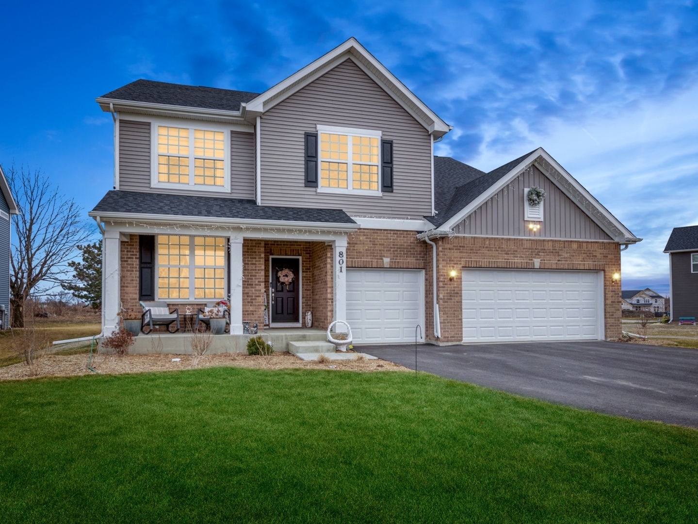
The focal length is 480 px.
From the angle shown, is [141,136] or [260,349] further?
[141,136]

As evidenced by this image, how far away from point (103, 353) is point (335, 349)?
204 inches

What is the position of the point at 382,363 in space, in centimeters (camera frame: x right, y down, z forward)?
(67, 203, 955)

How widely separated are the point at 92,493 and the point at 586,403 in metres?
5.77

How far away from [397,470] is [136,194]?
1082cm

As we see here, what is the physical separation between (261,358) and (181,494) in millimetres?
6754

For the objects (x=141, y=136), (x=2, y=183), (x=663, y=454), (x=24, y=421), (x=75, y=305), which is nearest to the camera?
(x=663, y=454)

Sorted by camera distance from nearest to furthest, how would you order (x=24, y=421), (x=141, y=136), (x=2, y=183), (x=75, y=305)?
1. (x=24, y=421)
2. (x=141, y=136)
3. (x=2, y=183)
4. (x=75, y=305)

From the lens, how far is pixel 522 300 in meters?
14.2

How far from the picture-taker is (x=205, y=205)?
477 inches

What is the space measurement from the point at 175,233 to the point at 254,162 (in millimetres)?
3316

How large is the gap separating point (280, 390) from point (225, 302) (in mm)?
5842

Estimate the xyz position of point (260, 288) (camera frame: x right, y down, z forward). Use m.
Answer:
(-2.37, 0.71, 12.72)

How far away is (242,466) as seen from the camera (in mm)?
4051

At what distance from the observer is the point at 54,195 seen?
918 inches

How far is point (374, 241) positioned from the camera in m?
13.4

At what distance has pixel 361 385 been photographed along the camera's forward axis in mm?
7172

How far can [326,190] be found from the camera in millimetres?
13422

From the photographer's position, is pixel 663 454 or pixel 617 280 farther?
pixel 617 280

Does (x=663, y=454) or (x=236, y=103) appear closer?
(x=663, y=454)

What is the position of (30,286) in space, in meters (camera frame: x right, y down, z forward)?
(-14.88, 1.12, 22.28)

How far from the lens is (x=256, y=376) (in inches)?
315

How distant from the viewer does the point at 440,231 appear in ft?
42.4
